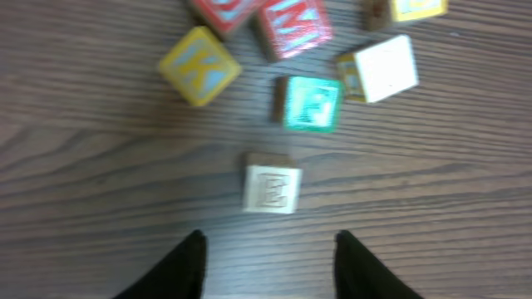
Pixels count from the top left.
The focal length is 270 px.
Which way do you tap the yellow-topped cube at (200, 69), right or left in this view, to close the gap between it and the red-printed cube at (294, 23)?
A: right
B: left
A
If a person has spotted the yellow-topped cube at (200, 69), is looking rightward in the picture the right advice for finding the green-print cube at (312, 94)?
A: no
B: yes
B
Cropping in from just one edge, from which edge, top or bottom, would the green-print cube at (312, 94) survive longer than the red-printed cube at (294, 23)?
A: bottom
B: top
B
